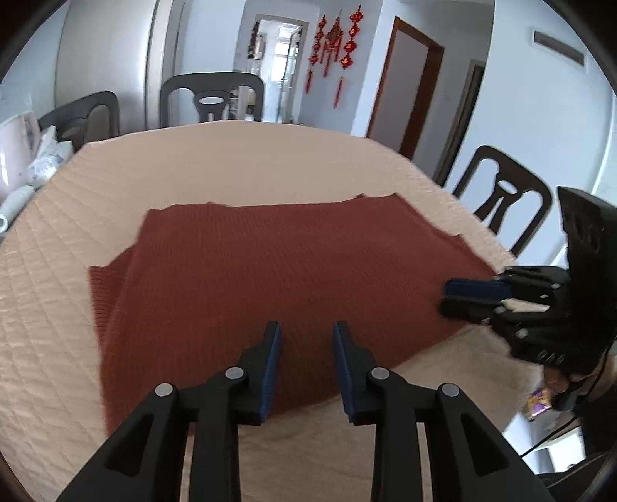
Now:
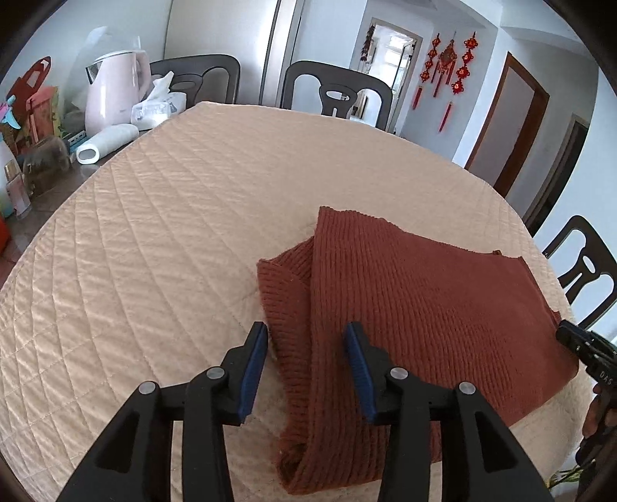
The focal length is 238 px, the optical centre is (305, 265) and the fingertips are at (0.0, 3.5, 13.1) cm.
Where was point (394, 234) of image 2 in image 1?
[219, 212]
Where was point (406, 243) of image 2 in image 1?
[233, 216]
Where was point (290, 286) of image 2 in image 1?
[113, 282]
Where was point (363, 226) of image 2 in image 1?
[185, 215]
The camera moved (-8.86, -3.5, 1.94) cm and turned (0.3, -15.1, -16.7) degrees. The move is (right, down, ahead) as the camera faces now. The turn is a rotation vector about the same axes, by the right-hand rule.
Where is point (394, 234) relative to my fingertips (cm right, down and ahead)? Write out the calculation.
In image 1: (219, 212)
Lens distortion: too large to triangulate
Depth by eye ≈ 19.8 cm
Right of the camera ≈ 7.8 cm
Down from the camera ≈ -2.7 cm
From the fingertips = (right, down, depth) - fingertips = (7.8, -2.7, 19.8) - (0.0, 3.5, 13.1) = (7.8, -6.2, 6.7) cm
Would the fingertips close on that exact spot? no
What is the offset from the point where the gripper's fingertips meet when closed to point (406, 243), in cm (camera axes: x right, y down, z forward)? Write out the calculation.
In image 1: (233, 216)
Lens distortion: too large to triangulate
Depth by eye ≈ 19.6 cm
Right of the camera ≈ 8.9 cm
Down from the camera ≈ -2.0 cm
From the fingertips = (right, down, depth) - fingertips = (8.9, -2.0, 19.6) - (0.0, 3.5, 13.1) = (8.9, -5.5, 6.5) cm
Would the fingertips close on that exact spot? no
